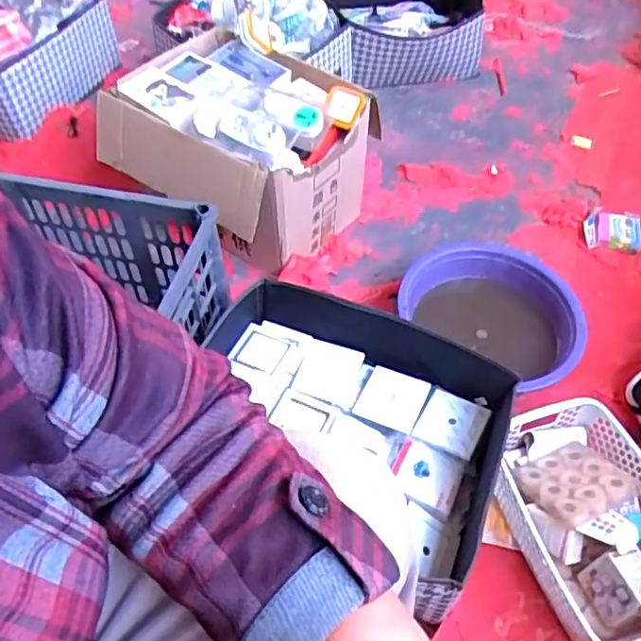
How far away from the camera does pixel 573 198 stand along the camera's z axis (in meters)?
1.255

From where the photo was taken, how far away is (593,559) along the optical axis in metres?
0.756

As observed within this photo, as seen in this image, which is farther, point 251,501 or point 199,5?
point 199,5

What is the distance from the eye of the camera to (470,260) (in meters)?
1.036

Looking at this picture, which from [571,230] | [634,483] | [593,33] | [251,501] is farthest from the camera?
[593,33]

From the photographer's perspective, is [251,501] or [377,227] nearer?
[251,501]

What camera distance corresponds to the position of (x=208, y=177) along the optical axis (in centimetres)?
99.1

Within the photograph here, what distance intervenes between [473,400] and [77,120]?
4.112 ft

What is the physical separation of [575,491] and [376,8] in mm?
1543

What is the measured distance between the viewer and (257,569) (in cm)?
27.9

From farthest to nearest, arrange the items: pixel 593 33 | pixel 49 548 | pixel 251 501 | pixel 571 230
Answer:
pixel 593 33
pixel 571 230
pixel 251 501
pixel 49 548

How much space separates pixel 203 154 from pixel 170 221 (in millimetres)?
164

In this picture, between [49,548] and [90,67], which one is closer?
[49,548]

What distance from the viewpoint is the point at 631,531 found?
73.8cm

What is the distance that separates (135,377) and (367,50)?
1470 millimetres

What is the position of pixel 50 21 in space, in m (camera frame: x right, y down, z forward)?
(-0.687, -0.762, 1.508)

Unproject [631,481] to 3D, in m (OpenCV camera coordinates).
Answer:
(0.419, 0.218, 0.794)

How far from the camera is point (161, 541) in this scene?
0.995ft

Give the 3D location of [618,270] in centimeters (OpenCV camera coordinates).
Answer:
(58.0, -9.7, 114.2)

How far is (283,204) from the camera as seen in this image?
0.995 metres

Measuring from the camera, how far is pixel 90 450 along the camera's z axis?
289 millimetres

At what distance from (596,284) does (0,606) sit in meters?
1.098

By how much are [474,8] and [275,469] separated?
1613mm
